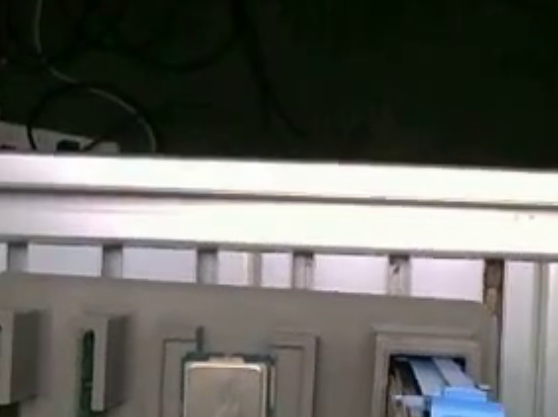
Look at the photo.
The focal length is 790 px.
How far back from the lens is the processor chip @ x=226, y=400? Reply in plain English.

The distance from the camera to the processor chip @ x=226, y=400 is 0.309 metres.

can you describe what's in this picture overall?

a grey board with raised holders sits against a shiny metal frame, with a square silver-topped chip in one slot and a bright blue part over another on the right. behind the frame it's very dark, with some loose cables at the upper left.

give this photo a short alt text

computer parts in a grey holder board

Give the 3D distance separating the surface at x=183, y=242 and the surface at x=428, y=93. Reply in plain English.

Going straight from the surface at x=183, y=242 to the surface at x=428, y=93 covers 0.882 metres.

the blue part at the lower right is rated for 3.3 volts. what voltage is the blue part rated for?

3.3 volts

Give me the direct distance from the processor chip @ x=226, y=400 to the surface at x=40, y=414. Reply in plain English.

Taking depth into account, the processor chip @ x=226, y=400 and the surface at x=40, y=414 are 0.080 metres apart.

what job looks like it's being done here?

handling or sorting computer parts

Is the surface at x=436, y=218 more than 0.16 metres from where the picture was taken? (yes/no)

yes

